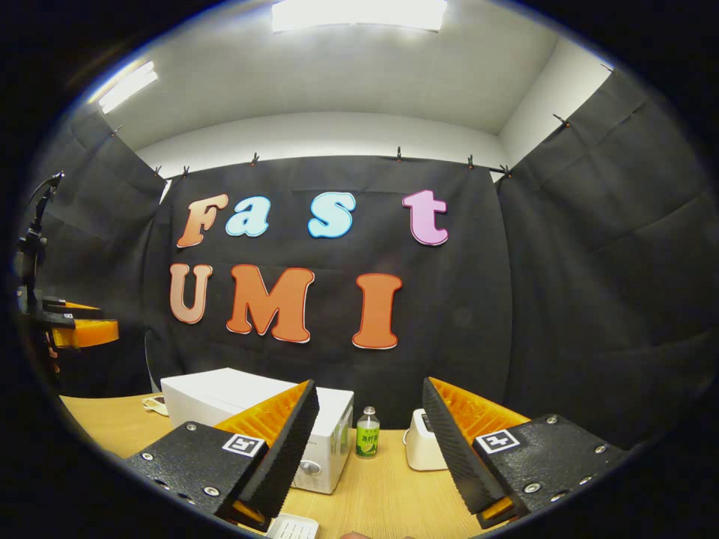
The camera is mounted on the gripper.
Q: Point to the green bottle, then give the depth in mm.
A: column 368, row 434, 507 mm
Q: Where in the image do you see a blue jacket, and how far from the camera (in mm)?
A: I don't see any blue jacket in this image.
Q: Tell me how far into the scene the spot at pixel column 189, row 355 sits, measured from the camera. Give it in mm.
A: 809 mm
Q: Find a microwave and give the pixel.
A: column 328, row 442
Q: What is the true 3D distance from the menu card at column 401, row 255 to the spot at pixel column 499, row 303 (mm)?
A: I don't see the menu card anywhere in the frame.
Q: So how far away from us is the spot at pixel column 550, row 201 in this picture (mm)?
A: 683 mm
